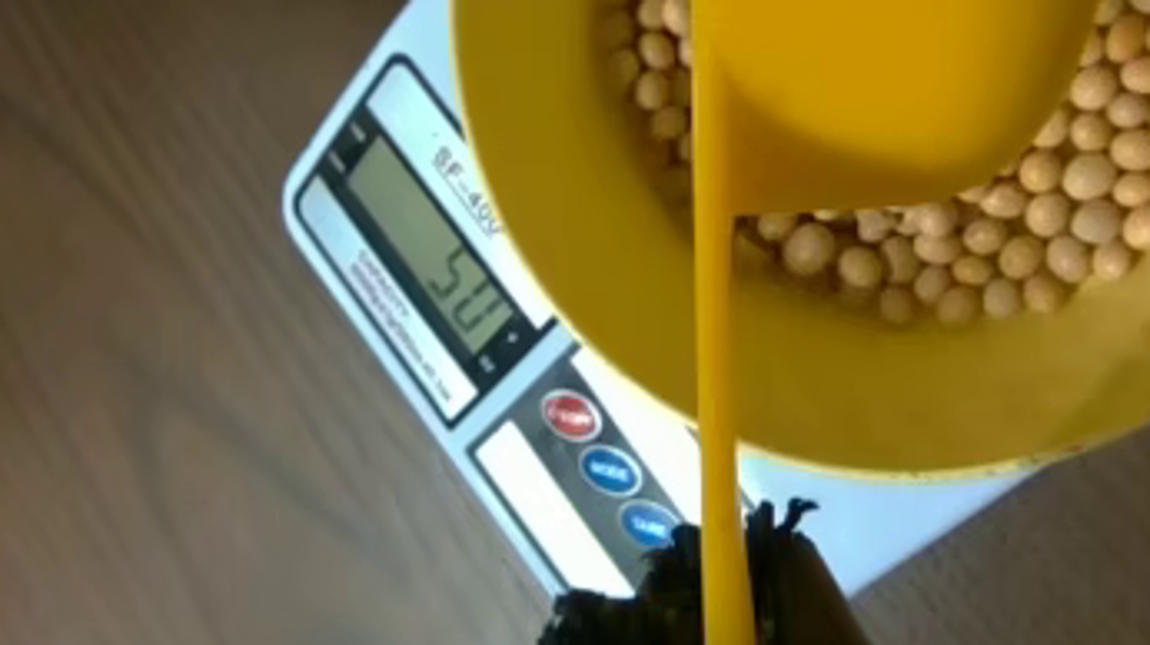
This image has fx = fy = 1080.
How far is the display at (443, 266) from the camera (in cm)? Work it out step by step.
Physical span ~ 5.1 cm
Opposite edges: (359, 156), (494, 333)
Span in the image = sqrt((494 - 359)**2 + (333 - 156)**2) = 223 px
Distance from the camera = focal length * physical span / span in the image = 1080 * 5.1 / 223 = 24.7 cm
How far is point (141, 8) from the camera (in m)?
0.289
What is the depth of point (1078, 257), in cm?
15.8
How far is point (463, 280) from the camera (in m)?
0.237
